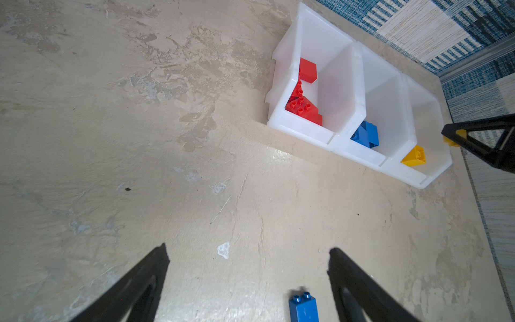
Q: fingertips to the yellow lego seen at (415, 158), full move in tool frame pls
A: right 339 mm; down 78 mm; forward 253 mm
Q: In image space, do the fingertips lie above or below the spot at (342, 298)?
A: above
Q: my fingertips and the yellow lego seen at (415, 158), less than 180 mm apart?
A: nope
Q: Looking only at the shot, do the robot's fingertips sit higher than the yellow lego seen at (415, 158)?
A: nope
